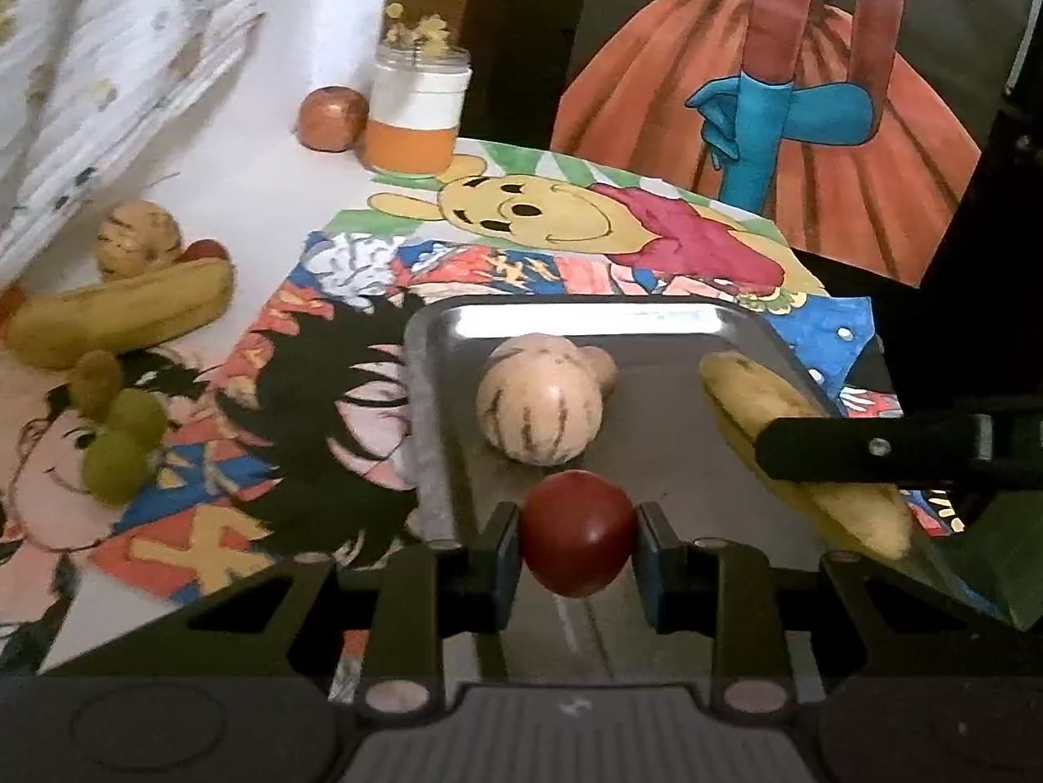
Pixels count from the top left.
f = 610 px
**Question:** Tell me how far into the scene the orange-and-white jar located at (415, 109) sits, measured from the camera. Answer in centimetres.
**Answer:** 43.3 centimetres

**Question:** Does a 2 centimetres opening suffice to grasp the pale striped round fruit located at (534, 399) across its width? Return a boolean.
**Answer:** false

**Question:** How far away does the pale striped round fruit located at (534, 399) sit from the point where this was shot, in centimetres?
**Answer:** 22.3 centimetres

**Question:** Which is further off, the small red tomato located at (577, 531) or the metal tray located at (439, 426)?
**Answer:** the metal tray

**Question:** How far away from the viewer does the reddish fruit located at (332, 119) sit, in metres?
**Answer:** 0.463 metres

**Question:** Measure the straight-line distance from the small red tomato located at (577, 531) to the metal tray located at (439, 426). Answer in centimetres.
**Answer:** 11.9 centimetres

